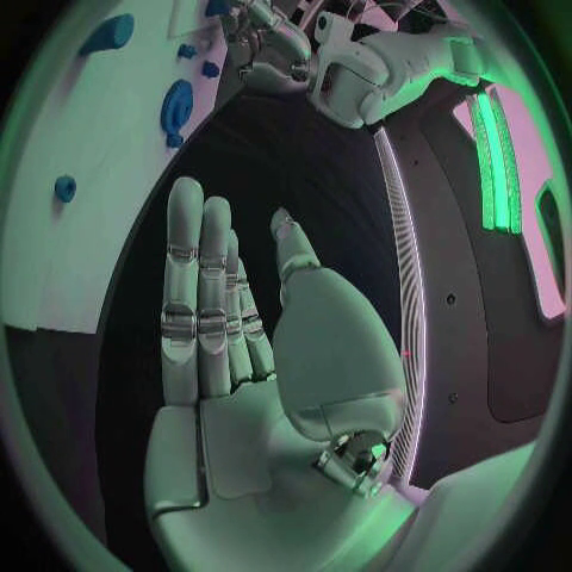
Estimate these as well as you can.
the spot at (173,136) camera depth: 0.181 meters.
